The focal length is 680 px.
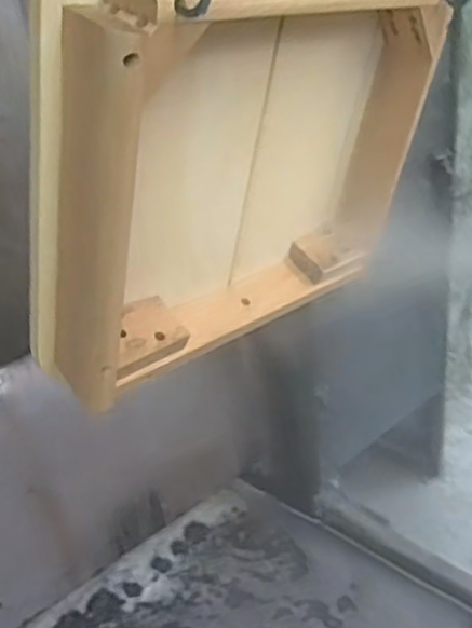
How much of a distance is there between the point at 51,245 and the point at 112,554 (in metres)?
1.694

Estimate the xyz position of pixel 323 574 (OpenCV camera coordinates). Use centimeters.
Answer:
(27.9, 83.1, 222.2)

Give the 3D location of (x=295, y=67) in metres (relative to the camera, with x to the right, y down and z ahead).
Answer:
(0.054, -0.225, 0.612)

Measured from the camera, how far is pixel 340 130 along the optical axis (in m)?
0.740

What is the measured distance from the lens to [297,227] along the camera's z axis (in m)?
0.774

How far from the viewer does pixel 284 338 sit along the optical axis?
2.379 meters

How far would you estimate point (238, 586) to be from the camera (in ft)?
7.281

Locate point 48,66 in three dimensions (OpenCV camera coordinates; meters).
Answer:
(-0.128, -0.168, 0.454)

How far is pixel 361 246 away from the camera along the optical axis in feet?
2.657

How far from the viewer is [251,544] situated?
2.377 metres

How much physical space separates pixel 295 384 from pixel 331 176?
167.0cm

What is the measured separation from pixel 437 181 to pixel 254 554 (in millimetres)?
1446

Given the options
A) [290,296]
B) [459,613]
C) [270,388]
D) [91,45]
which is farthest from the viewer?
[270,388]

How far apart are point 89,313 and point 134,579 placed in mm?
1959

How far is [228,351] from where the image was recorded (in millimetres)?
2418

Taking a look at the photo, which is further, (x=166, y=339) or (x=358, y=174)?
(x=358, y=174)

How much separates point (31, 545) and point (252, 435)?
887 millimetres

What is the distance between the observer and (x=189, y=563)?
2.326 m

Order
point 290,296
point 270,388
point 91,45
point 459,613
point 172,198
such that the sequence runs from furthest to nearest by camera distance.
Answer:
point 270,388 > point 459,613 > point 290,296 > point 172,198 > point 91,45

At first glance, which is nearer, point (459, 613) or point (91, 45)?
point (91, 45)

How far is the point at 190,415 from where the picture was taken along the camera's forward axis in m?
2.280

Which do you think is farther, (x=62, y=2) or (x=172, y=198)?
(x=172, y=198)

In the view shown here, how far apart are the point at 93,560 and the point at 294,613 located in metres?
0.631
